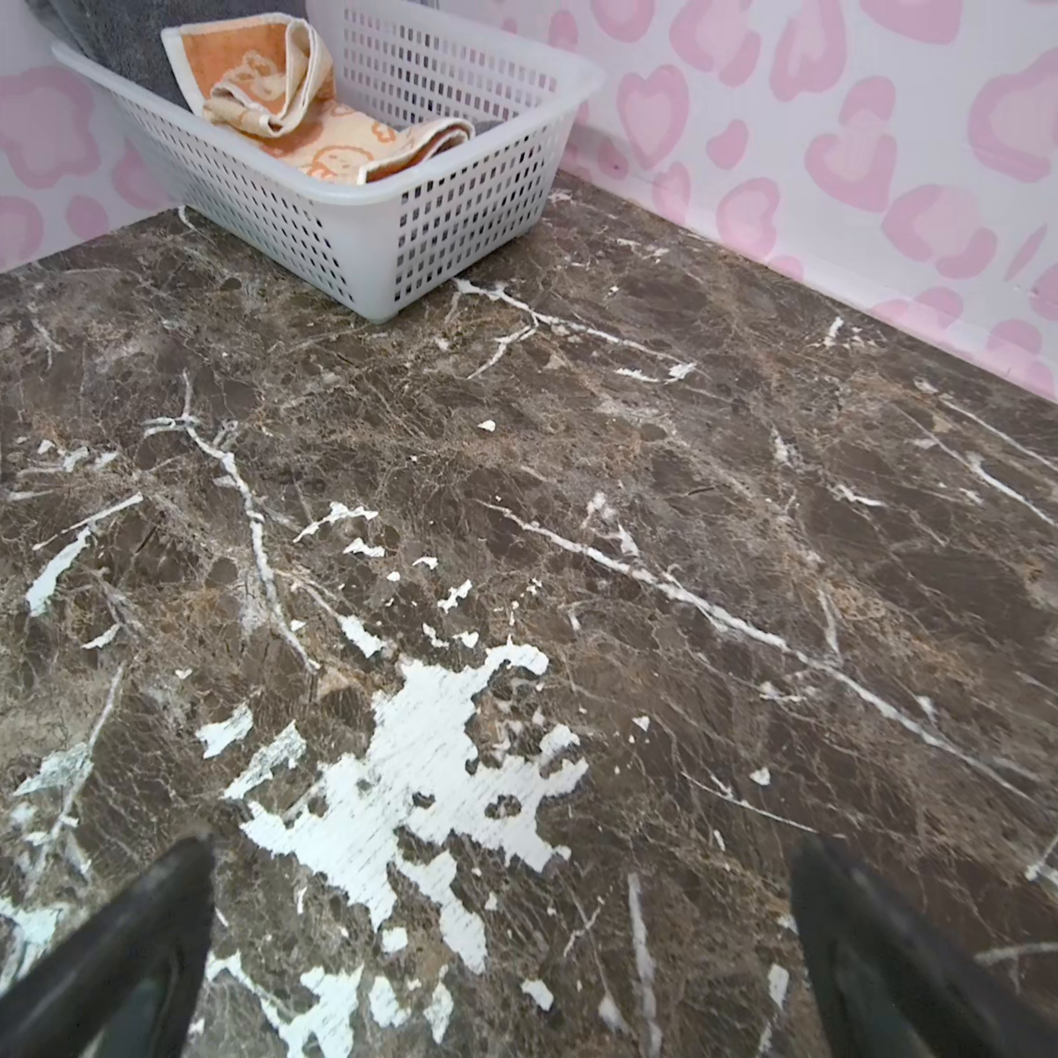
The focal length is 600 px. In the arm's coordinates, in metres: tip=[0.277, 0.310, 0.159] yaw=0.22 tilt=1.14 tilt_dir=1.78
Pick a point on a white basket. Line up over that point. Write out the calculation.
White basket: pixel (379, 240)
Spot straight below the gripper: (490, 959)
Error right in the picture ~ -0.066 m
Error up in the picture ~ 0.325 m
Picture right, in the arm's axes = (cos(yaw), sin(yaw)) = (cos(0.22), sin(0.22)) = (0.976, 0.218)
Picture up, in the arm's axes = (-sin(yaw), cos(yaw)) = (-0.218, 0.976)
Move = error right * picture right + error up * picture up = -0.066 * (0.976, 0.218) + 0.325 * (-0.218, 0.976) = (-0.135, 0.303) m
New position = tip + move = (0.277, 0.310) + (-0.135, 0.303) = (0.142, 0.613) m
Length of the move = sqrt((-0.135)**2 + 0.303**2) = 0.332 m
Lined up before the move (within 0.02 m)? 0.332 >= 0.02, so no
